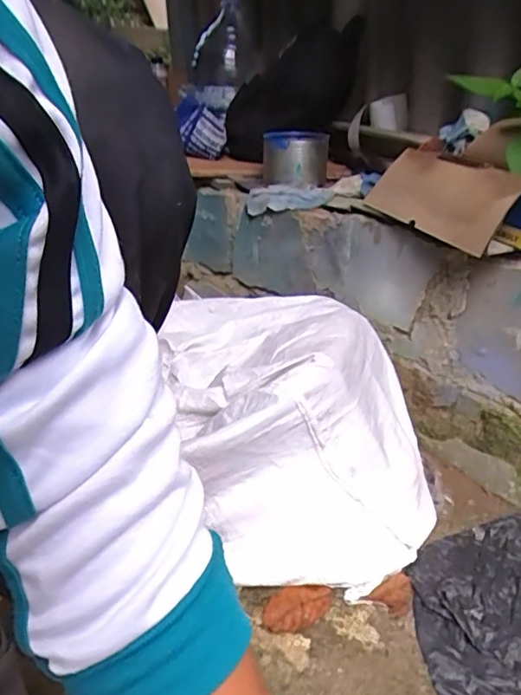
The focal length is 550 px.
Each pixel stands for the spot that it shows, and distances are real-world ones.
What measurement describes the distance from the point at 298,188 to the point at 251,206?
112 millimetres

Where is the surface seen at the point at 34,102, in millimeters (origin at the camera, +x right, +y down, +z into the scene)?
(-65, -70, 158)

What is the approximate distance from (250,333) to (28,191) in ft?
2.862

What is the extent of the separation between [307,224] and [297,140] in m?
0.213

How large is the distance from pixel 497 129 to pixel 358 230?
35.7 centimetres

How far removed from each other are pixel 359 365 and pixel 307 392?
169mm

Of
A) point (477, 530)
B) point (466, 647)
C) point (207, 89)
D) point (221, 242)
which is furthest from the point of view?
point (207, 89)

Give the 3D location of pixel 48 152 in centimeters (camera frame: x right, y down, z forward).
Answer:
(-6.3, -5.8, 16.4)

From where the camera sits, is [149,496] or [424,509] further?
[424,509]

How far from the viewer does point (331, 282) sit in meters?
1.139

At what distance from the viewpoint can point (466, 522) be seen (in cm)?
83.8

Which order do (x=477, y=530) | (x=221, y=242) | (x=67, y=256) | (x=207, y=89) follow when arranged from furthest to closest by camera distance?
(x=207, y=89)
(x=221, y=242)
(x=477, y=530)
(x=67, y=256)

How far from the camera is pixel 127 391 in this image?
198 millimetres

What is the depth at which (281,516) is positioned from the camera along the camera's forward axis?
734mm

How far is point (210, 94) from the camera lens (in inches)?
66.60

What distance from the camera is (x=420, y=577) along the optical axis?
2.420ft

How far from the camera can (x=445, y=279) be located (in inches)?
36.55

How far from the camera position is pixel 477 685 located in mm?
612

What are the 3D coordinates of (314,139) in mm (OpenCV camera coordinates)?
(123, -470, 1255)

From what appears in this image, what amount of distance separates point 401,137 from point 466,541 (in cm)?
89.3

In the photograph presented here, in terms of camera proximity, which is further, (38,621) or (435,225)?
(435,225)

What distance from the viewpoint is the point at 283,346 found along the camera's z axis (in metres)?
0.918

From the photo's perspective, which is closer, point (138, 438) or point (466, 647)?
point (138, 438)
